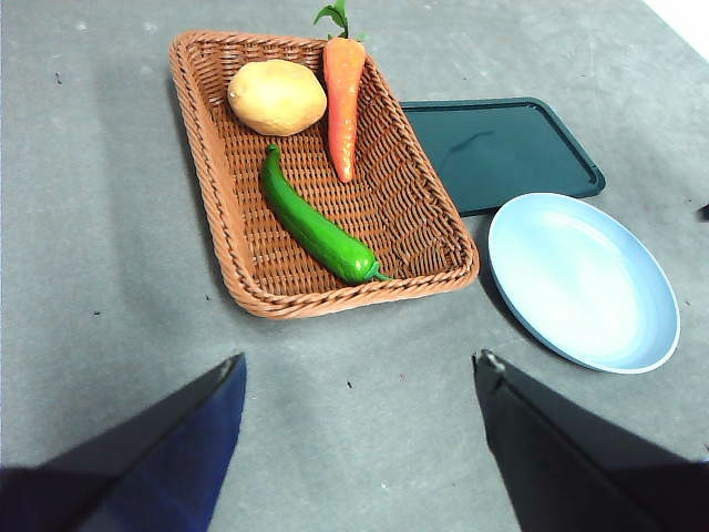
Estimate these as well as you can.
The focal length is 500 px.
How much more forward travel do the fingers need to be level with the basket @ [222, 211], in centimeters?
Looks like 22.0 centimeters.

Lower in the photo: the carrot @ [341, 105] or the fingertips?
In the photo, the fingertips appear lower than the carrot @ [341, 105].

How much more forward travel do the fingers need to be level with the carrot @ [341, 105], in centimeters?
Looks like 36.5 centimeters.

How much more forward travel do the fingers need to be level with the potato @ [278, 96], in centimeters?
Looks like 33.0 centimeters.

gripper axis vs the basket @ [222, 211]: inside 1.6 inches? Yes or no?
No.

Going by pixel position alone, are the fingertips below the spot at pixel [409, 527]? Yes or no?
No.

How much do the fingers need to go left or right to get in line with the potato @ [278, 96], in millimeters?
Looks like 70 millimeters to the left.

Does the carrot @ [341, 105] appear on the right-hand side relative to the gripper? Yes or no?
No.

